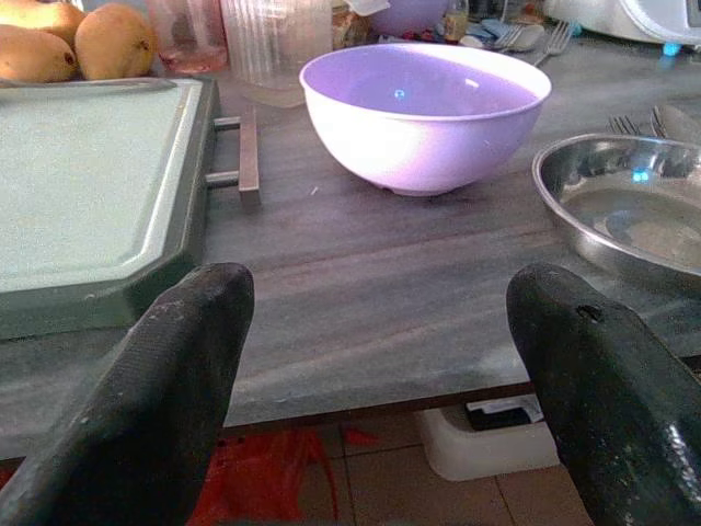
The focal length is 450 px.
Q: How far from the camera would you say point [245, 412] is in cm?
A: 16.6
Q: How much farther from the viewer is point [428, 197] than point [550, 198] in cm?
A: 4.9
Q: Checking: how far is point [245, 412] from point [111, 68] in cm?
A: 37.6
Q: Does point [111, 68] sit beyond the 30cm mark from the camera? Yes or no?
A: Yes
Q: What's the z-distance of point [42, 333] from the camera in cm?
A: 17.9
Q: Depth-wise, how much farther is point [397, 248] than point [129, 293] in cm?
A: 5.6
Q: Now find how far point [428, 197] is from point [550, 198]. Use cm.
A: 7.2
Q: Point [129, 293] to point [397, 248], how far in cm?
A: 12.7
